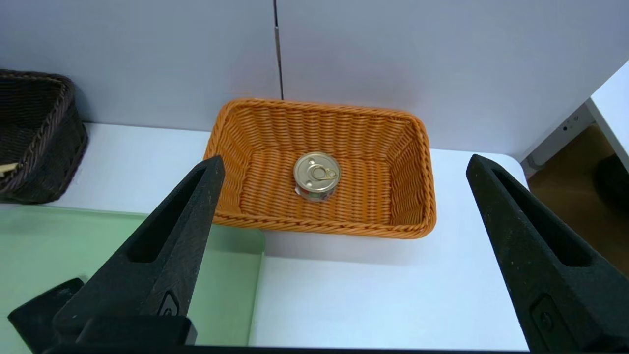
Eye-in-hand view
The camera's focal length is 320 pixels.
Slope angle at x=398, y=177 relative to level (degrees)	70
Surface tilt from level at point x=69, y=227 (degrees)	1
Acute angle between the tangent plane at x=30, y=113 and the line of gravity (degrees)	8
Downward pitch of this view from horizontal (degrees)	58
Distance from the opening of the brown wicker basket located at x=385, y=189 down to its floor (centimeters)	7.9
